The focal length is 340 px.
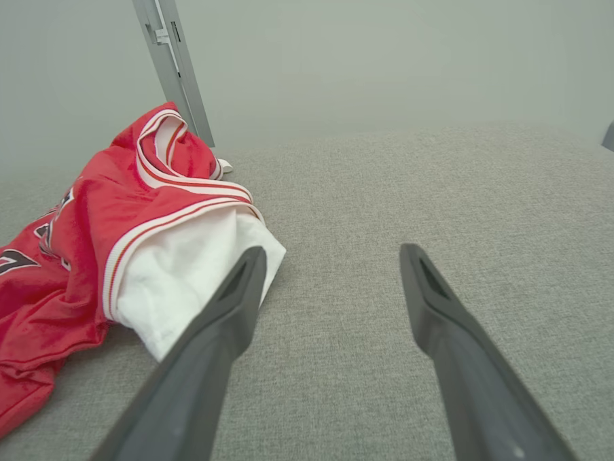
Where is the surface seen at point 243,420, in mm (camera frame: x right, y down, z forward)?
(-32, 97, 172)

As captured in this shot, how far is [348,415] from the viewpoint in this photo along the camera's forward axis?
16.8 cm

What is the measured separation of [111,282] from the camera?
0.179 m

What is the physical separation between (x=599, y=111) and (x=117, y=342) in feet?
3.354

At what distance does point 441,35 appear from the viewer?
25.52 inches

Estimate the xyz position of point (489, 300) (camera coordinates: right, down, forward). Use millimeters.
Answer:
(116, 45, 208)

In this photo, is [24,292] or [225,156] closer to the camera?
[24,292]

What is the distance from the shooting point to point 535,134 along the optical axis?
0.409 meters

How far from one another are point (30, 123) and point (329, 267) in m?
0.866

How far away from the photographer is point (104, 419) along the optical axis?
17.8 centimetres

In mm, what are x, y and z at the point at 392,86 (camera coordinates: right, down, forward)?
(184, -310, 708)

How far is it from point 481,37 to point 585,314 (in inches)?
25.91

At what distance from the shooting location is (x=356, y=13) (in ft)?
2.061

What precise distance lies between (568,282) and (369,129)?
61.6 cm

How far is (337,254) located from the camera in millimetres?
252

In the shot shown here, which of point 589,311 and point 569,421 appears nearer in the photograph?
point 569,421

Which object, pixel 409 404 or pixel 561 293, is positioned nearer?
pixel 409 404

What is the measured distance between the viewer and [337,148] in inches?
16.29

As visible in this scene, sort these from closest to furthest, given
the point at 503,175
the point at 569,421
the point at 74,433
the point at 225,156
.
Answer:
the point at 569,421 < the point at 74,433 < the point at 503,175 < the point at 225,156

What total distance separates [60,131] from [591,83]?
1.204 m

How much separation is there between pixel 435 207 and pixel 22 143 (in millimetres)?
945

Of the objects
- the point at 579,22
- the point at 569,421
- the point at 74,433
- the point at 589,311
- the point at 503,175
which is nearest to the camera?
the point at 569,421

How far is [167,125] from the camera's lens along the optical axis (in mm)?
337
